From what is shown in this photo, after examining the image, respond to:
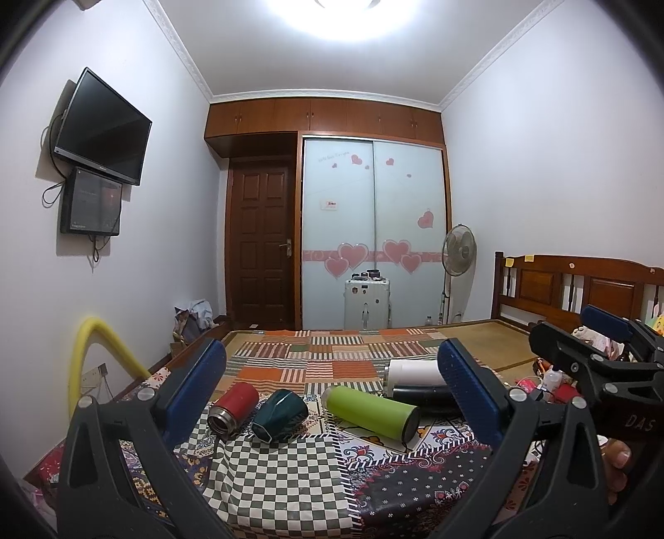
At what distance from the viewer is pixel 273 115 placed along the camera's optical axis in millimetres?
2223

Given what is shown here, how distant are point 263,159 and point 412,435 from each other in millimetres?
3158

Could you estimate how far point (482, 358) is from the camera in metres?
1.028

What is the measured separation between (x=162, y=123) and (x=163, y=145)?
0.175 m

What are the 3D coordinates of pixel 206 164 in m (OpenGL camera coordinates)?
(-1.365, 1.113, -2.366)

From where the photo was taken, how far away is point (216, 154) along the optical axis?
2.590m

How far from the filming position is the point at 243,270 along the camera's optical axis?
9.624ft

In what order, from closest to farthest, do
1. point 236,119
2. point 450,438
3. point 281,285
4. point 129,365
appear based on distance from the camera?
point 450,438 < point 129,365 < point 236,119 < point 281,285

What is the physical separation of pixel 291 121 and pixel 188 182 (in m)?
1.166

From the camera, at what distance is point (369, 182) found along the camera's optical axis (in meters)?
2.377

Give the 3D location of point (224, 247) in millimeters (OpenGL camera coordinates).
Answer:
(-1307, 239, -2891)

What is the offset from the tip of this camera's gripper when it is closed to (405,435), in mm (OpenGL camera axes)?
(111, -223, -186)

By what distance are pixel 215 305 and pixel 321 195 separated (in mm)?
1784

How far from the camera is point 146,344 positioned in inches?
52.29

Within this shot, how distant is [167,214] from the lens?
168.3cm

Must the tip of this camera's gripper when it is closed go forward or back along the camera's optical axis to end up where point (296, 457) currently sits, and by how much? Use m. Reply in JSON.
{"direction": "forward", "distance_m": 0.176}

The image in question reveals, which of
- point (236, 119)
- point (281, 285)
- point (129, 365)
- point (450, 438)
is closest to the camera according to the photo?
point (450, 438)

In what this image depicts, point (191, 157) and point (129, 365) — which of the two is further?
point (191, 157)

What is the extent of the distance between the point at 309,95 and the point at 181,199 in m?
1.630

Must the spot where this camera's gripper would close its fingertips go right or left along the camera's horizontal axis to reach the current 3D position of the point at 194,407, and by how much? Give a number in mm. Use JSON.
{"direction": "left", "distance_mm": 51}

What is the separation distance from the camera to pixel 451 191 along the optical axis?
2.378m

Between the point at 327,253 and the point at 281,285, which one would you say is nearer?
the point at 327,253

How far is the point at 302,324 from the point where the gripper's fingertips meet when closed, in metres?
2.358

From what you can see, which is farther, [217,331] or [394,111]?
[394,111]

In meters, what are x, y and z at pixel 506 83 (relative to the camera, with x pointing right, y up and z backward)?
(1.321, 1.395, -1.205)

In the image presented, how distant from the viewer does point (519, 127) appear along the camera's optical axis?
123.3cm

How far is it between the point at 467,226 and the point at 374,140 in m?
1.248
